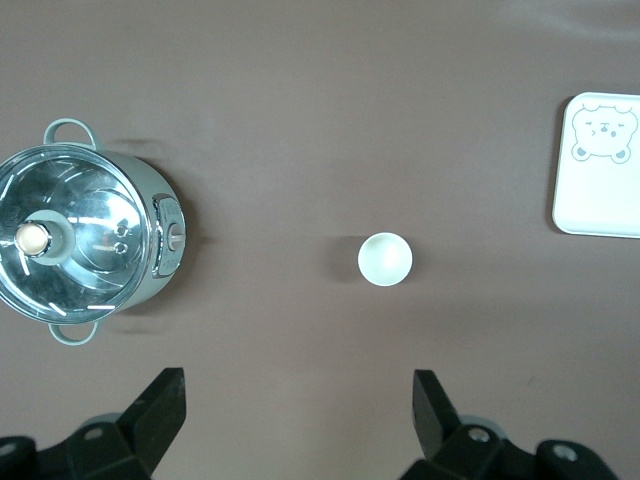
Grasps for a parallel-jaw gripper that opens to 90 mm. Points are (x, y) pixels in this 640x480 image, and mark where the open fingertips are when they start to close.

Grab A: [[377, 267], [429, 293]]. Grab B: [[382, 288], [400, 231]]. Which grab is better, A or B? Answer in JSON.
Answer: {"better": "B", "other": "slips"}

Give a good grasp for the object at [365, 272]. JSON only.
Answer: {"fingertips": [[361, 277], [402, 235]]}

